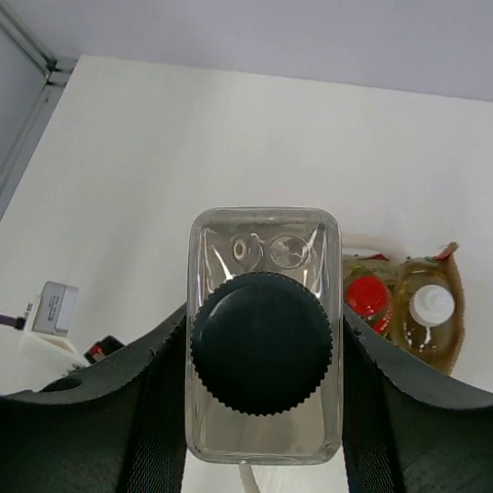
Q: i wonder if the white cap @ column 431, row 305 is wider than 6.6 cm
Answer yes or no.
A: No.
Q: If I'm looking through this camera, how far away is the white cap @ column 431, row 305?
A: About 30.8 cm from the camera.
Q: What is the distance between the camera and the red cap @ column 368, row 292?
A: I'd say 30.1 cm.
